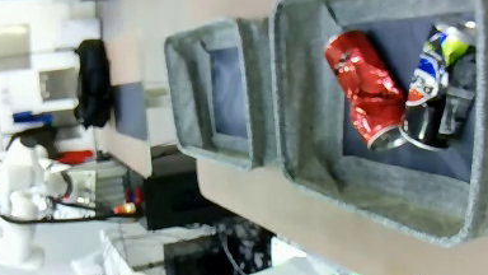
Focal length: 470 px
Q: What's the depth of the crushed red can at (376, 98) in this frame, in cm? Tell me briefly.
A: 45.4 cm from the camera.
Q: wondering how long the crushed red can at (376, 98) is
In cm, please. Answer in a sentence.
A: I'd guess 12.9 cm.
